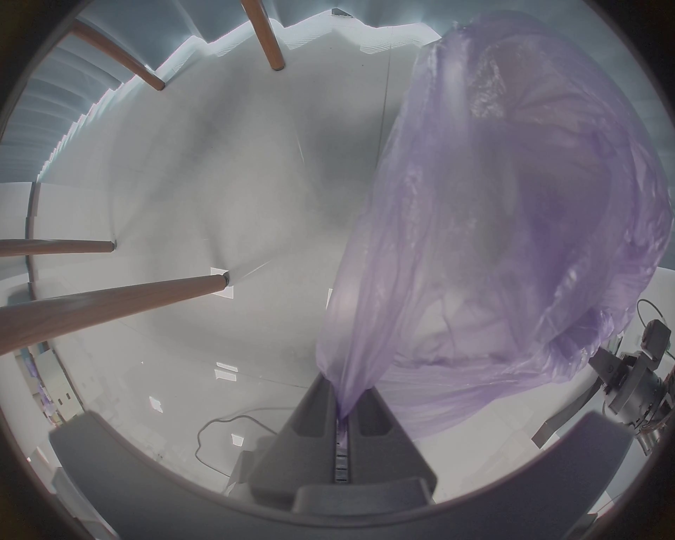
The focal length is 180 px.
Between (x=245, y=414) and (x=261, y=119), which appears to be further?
(x=245, y=414)

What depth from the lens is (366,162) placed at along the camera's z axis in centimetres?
26.0

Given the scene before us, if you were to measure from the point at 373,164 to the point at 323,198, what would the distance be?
0.098 meters

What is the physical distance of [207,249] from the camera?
273 millimetres

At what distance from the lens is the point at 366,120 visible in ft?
0.816

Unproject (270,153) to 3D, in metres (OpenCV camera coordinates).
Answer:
(-0.110, -0.190, 0.255)

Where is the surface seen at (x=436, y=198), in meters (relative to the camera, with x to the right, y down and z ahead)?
(0.140, -0.101, 0.227)

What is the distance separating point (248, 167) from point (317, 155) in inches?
4.60

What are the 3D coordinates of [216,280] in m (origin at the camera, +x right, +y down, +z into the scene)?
(-0.184, 0.015, 0.243)

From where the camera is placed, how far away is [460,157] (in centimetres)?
22.1

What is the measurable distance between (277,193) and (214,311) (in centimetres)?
23.4

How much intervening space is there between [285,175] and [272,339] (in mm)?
273

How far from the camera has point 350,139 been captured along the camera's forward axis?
0.254 m

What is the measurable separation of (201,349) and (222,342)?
61 mm

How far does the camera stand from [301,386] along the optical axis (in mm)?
304

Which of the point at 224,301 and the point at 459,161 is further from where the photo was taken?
the point at 224,301

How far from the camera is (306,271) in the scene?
28.1 centimetres

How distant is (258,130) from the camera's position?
0.247 meters

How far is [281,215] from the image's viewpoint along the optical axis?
26.9cm

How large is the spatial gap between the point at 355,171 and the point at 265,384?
416 millimetres
